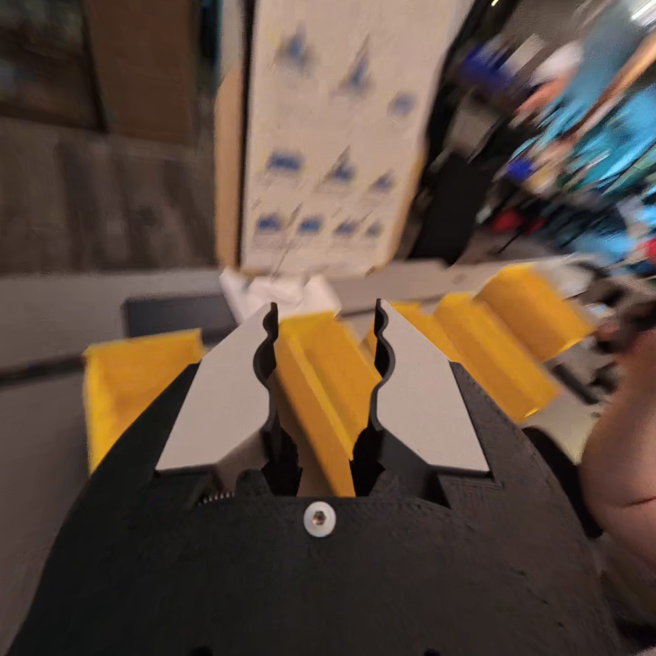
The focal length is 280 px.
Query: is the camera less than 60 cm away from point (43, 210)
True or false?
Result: False
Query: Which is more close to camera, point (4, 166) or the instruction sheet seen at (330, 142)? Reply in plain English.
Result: The closer one is the instruction sheet seen at (330, 142).
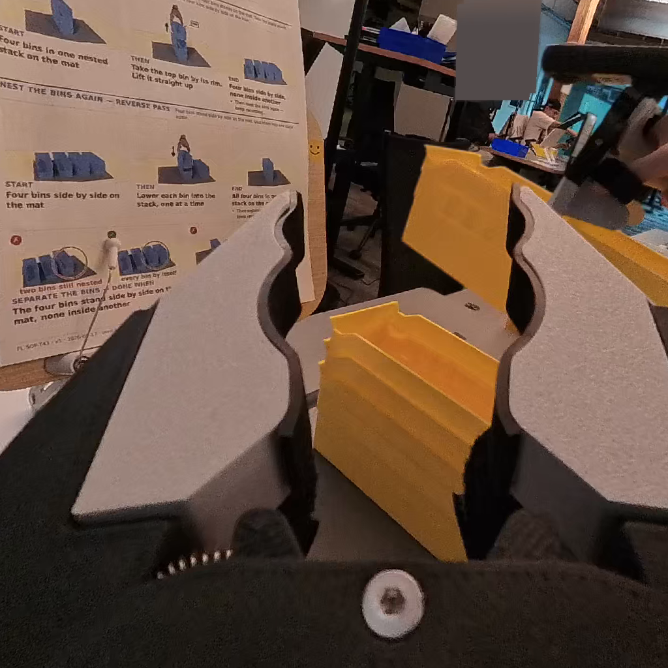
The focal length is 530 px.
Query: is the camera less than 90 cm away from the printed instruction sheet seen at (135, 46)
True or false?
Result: True
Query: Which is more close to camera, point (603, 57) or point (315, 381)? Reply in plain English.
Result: The closer one is point (603, 57).
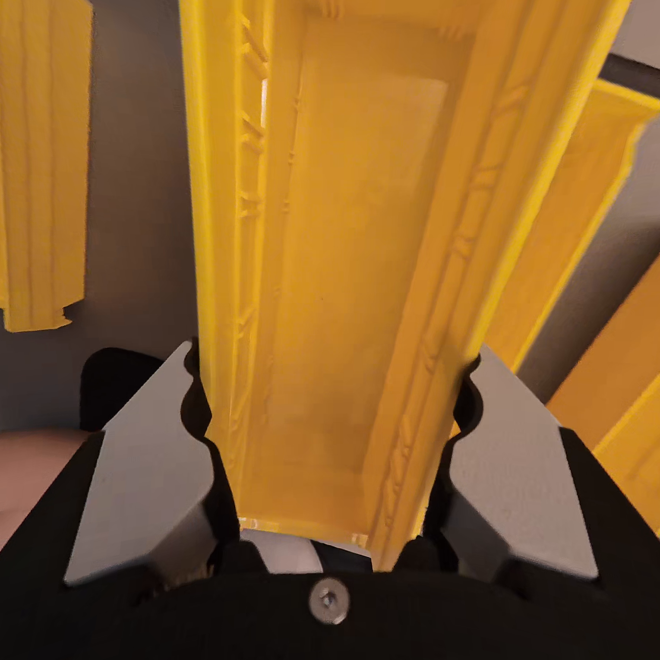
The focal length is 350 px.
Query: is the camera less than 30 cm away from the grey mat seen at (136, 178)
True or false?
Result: False
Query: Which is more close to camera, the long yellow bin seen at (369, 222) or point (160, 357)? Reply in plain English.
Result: The closer one is the long yellow bin seen at (369, 222).
